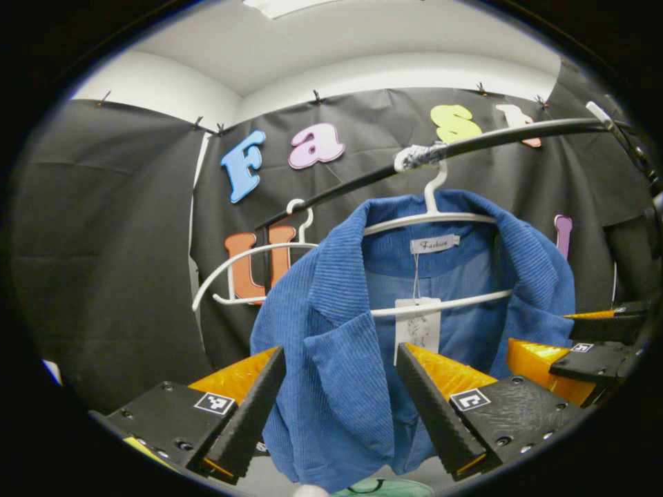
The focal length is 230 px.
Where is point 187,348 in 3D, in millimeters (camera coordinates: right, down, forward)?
(-543, 412, 612)

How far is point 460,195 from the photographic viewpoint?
0.169m

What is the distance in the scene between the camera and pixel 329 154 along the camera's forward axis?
68.6cm

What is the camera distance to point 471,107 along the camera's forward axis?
535 millimetres

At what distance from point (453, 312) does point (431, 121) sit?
2.370ft

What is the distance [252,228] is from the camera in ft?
2.426

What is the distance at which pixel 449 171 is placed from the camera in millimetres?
551

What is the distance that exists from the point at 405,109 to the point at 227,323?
3.657 feet

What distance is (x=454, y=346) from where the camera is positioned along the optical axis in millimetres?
184

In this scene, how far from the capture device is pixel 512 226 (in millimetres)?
138

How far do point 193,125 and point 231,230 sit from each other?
2.182 ft

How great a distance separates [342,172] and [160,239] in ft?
2.284

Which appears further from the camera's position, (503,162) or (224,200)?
(224,200)

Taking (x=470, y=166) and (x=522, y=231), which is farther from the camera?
(x=470, y=166)

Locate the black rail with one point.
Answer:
[522, 135]

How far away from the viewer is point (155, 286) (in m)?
0.578

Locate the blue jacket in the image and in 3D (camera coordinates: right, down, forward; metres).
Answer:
(342, 386), at (0.008, 0.128, 0.147)

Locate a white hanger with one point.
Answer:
(428, 217)

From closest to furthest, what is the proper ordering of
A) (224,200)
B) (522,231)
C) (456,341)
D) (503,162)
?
(522,231) < (456,341) < (503,162) < (224,200)

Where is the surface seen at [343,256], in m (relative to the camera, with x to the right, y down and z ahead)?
(0.009, 0.007, 0.167)
